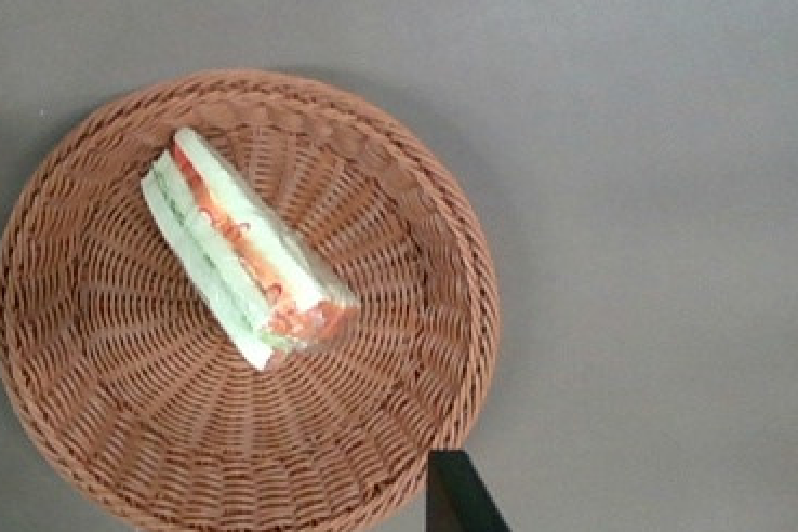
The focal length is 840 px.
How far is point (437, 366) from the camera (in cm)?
50.7
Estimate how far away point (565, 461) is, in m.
0.55
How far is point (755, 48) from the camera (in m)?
0.51
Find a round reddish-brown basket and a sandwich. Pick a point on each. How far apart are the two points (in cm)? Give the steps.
Round reddish-brown basket: pixel (72, 399), depth ≈ 51.2 cm
Sandwich: pixel (243, 247), depth ≈ 42.9 cm
Gap across the image ≈ 15.1 cm
Depth gap = 51.2 - 42.9 = 8.3 cm
Distance = sqrt(gap across the image^2 + depth gap^2) = sqrt(15.1^2 + 8.3^2) = 17.2 cm
